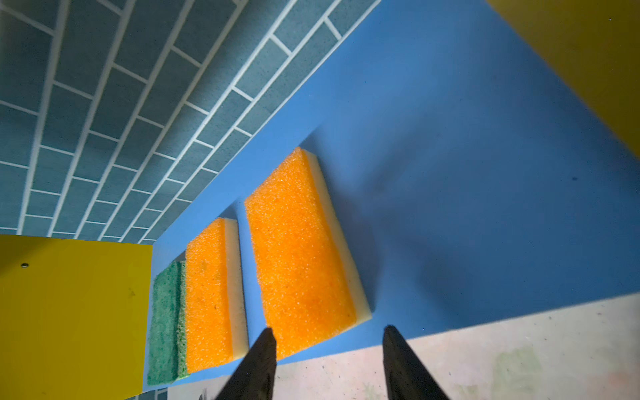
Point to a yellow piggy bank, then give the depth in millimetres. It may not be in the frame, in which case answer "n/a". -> n/a
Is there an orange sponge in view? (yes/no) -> yes
